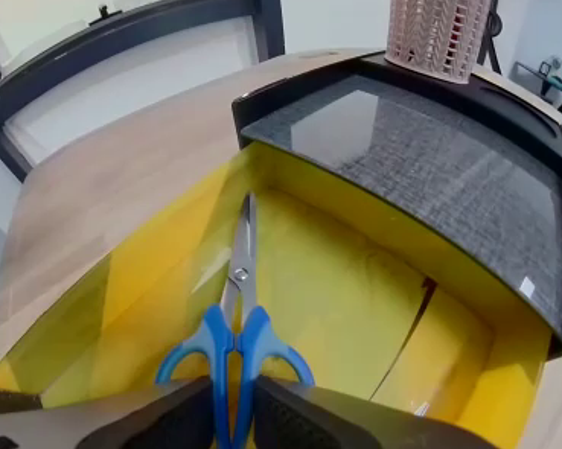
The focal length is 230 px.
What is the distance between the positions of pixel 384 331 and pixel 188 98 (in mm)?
448

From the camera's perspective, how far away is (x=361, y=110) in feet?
0.507

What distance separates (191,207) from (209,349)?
0.272 feet

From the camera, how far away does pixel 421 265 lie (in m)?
0.129

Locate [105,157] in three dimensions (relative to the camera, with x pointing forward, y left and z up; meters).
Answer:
(0.270, 0.243, 0.107)

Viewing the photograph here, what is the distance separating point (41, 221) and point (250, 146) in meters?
0.278

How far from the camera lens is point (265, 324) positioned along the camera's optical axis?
0.110 meters

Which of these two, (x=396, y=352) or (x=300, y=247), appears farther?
(x=300, y=247)

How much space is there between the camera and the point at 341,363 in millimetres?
105

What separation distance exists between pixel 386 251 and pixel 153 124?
1.189 feet

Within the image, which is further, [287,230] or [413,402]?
[287,230]

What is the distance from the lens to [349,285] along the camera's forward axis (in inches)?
5.23

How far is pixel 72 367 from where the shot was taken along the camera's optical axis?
91 mm

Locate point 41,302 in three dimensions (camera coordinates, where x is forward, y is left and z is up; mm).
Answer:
(125, 205, -60)

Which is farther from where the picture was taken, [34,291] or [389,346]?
[34,291]

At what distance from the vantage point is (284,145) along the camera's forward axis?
0.128m

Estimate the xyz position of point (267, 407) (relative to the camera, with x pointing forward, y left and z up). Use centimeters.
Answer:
(8.2, 0.3, -7.9)

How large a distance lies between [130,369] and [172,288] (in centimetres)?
5.7

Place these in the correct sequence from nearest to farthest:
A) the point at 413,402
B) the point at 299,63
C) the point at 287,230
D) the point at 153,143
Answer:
the point at 413,402 → the point at 287,230 → the point at 153,143 → the point at 299,63

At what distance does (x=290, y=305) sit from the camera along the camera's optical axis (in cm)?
12.6

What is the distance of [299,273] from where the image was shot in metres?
0.139

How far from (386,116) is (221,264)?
0.147 metres

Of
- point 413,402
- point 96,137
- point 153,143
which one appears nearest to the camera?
point 413,402
